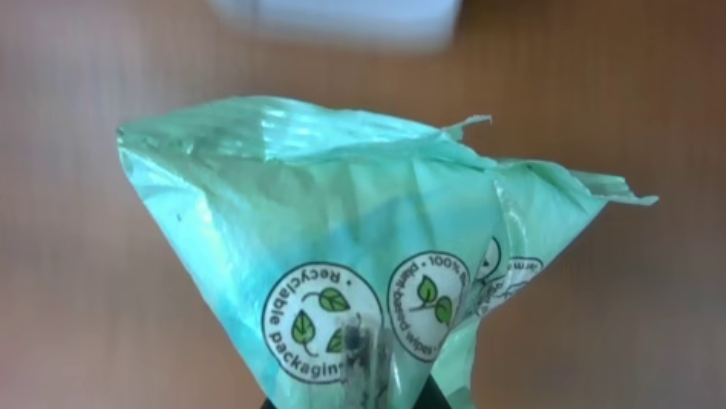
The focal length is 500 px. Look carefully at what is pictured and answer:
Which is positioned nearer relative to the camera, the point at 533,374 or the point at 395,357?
the point at 395,357

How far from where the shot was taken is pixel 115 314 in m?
0.219

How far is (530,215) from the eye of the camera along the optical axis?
0.097 m

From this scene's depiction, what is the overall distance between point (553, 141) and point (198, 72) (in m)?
0.148

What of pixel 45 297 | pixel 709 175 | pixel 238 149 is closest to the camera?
pixel 238 149

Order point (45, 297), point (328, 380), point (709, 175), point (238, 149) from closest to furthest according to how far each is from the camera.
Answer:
point (328, 380) < point (238, 149) < point (709, 175) < point (45, 297)

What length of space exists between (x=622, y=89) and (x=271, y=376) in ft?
0.598

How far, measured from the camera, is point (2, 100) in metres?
0.216

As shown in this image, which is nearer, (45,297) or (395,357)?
(395,357)

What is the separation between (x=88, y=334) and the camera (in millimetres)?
221

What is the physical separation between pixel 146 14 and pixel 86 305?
0.130m

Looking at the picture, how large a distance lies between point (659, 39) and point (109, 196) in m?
0.234

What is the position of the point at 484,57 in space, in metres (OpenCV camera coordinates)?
(0.048, -0.058, 0.196)

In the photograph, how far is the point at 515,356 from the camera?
20.4cm

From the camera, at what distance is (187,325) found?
0.710ft

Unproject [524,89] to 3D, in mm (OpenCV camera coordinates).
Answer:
(64, -45, 195)

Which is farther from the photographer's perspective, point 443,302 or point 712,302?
point 712,302

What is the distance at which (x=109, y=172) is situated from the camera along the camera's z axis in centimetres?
21.4

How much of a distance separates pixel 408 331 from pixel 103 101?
195 millimetres

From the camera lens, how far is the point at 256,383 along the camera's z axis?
8.50 inches

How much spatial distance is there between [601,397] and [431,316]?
16.9cm

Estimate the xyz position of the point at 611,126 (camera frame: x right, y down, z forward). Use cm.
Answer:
(9.8, -3.1, 19.4)

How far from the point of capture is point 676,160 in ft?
0.631
